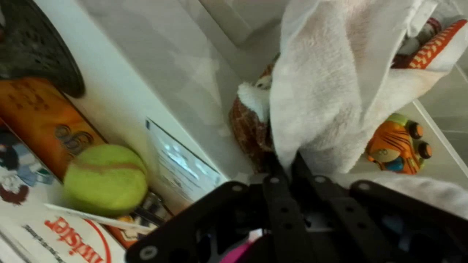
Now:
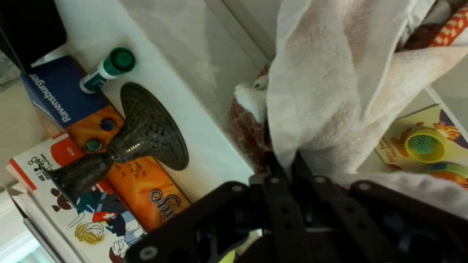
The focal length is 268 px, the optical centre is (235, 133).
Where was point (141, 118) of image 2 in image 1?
[15, 22]
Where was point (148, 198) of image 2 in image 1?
[53, 133]
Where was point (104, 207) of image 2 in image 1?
out of view
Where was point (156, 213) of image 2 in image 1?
[61, 149]
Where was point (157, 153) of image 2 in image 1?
[45, 70]
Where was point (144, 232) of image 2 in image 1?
[44, 168]
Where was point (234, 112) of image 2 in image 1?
moved
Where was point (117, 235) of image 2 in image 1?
[8, 169]
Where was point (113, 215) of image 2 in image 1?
[3, 148]
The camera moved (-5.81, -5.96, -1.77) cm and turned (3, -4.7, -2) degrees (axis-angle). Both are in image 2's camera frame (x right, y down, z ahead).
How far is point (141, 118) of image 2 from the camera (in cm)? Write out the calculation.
In image 1: (15, 22)
Lens distortion: small
With the camera's turn undone = (15, 22) rotated by (-3, 4.7, 2) degrees = (57, 37)
Disparity in x = 57 - 141 = -84 px
Pixels from centre = 57 - 235 = -178 px
Depth = (focal length · move right - pixels from centre · move ahead) / disparity = (268 · (-5.81) - (-178) · (-1.77)) / (-84) = (-1557.08 - 315.06) / (-84) = -1872.14 / (-84) = 22.3 cm
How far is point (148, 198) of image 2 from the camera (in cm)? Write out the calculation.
In image 1: (53, 133)
Lens distortion: small
With the camera's turn undone = (53, 133) rotated by (-3, 4.7, 2) degrees = (83, 141)
Disparity in x = 83 - 148 = -65 px
Pixels from centre = 83 - 235 = -152 px
Depth = (focal length · move right - pixels from centre · move ahead) / disparity = (268 · (-5.81) - (-152) · (-1.77)) / (-65) = (-1557.08 - 269.04) / (-65) = -1826.12 / (-65) = 28.1 cm
